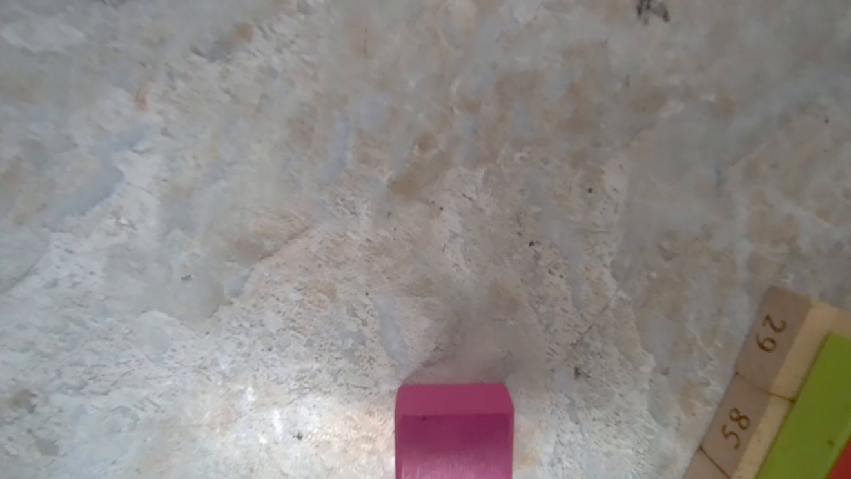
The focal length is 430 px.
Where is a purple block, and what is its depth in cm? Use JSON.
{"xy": [454, 420], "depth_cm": 10.7}
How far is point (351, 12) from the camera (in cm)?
10.2
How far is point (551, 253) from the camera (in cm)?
11.6
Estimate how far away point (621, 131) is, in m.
0.111
